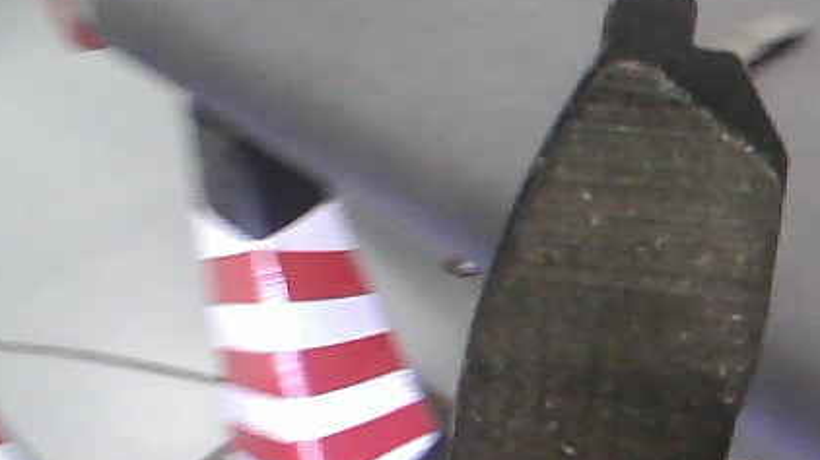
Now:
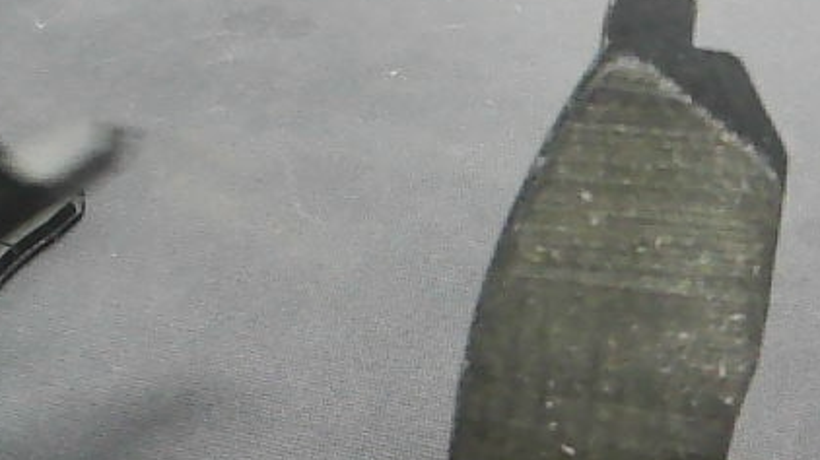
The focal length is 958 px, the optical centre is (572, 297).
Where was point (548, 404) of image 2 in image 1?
moved
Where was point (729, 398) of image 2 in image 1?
moved
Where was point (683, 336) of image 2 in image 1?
moved
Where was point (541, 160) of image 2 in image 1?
moved
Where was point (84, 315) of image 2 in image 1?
[812, 108]
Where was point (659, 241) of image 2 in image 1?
moved
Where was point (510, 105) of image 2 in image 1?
out of view
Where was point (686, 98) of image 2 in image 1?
moved
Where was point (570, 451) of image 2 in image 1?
moved
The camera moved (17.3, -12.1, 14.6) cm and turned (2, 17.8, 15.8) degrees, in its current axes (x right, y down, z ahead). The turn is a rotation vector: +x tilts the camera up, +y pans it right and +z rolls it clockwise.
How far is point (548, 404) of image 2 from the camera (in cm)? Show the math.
Same point in image 1: it moved, so can't triangulate
Depth ≈ 11.7 cm
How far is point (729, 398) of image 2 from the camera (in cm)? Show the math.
Same point in image 1: it moved, so can't triangulate
Depth ≈ 11.5 cm
